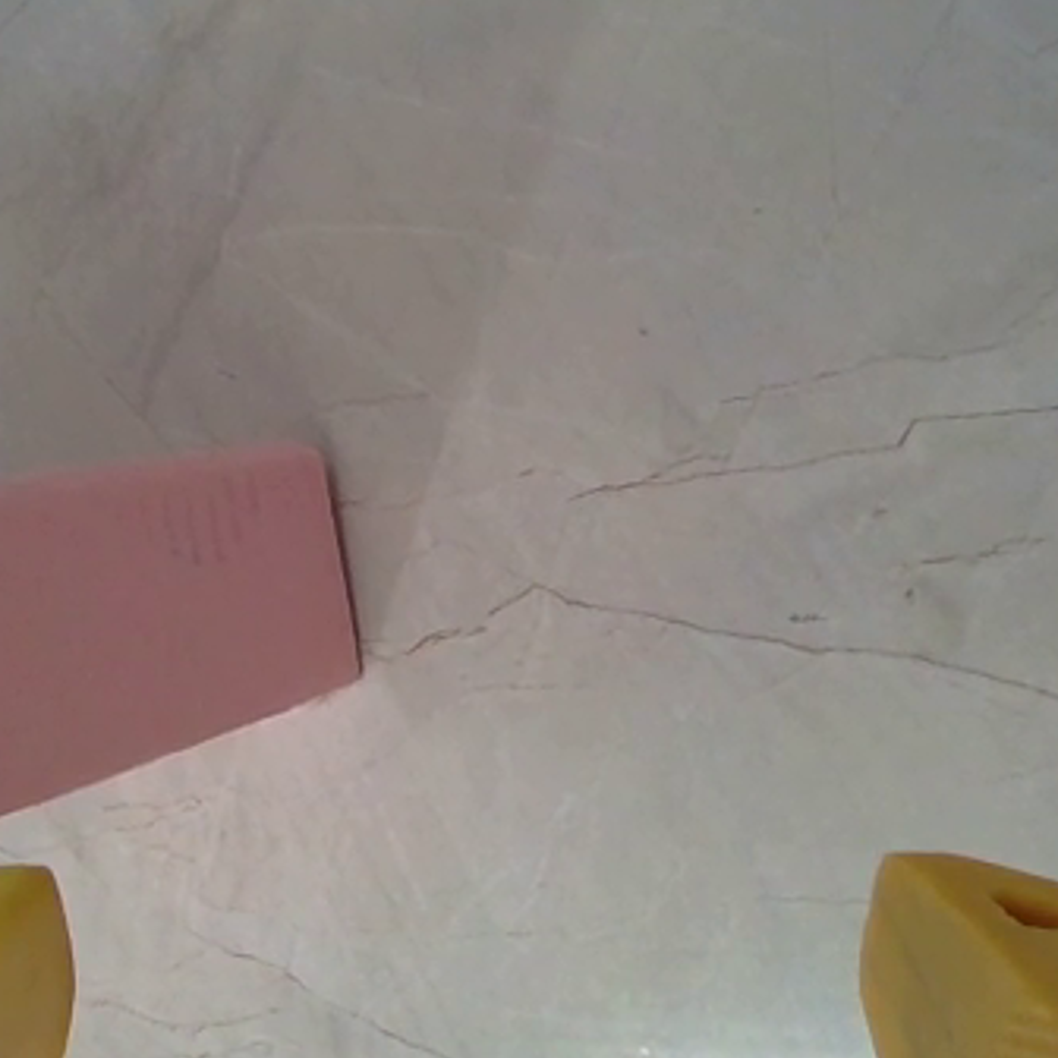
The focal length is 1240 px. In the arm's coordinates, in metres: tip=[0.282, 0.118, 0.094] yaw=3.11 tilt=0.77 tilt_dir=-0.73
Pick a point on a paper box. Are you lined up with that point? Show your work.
Paper box: at (26, 599)
Spot straight below the gripper: (850, 734)
Gap right in the image ≈ -0.086 m
Gap up in the image ≈ 0.019 m
Image right, in the arm's axes = (cos(yaw), sin(yaw)) = (cos(3.11), sin(3.11)) = (-1.000, 0.032)
Image up, in the arm's axes = (-sin(yaw), cos(yaw)) = (-0.032, -1.000)
Move = gap right × image right + gap up × image up = -0.086 × (-1.000, 0.032) + 0.019 × (-0.032, -1.000) = (0.085, -0.022) m
Goal = tip + move = (0.282, 0.118) + (0.085, -0.022) = (0.367, 0.096) m
Distance to move = √(0.085² + (-0.022)²) = 0.088 m
Lined up (within 0.02 m)? 0.088 ≥ 0.02, so no
